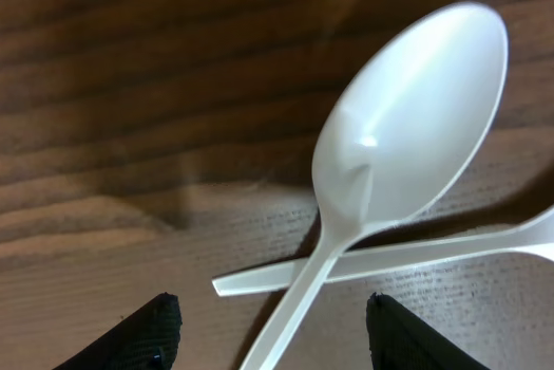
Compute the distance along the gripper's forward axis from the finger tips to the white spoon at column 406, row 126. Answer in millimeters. 12 millimeters
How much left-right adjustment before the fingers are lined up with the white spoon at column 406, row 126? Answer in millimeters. Right 35 millimeters
